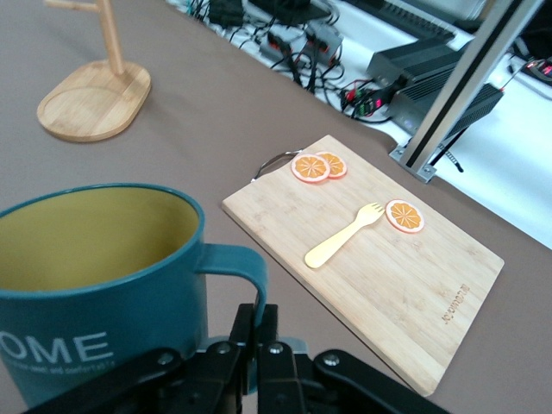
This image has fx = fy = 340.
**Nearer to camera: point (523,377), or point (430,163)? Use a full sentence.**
Between point (523,377) and point (430,163), the one that comes first in depth is point (523,377).

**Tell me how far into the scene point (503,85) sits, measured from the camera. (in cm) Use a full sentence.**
In this image, the depth of point (503,85) is roughly 85.4 cm.

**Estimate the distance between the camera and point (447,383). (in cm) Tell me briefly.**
Point (447,383) lies at roughly 36.4 cm from the camera.

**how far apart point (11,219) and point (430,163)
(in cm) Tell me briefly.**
The 3D distance between point (11,219) and point (430,163) comes to 62.3 cm.

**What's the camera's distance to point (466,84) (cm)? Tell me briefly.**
By my estimate, point (466,84) is 44.3 cm from the camera.

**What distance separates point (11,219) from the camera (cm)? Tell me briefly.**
The distance between the lens and point (11,219) is 13.0 cm.

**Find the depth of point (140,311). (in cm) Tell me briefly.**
The distance between the lens and point (140,311) is 10.4 cm.

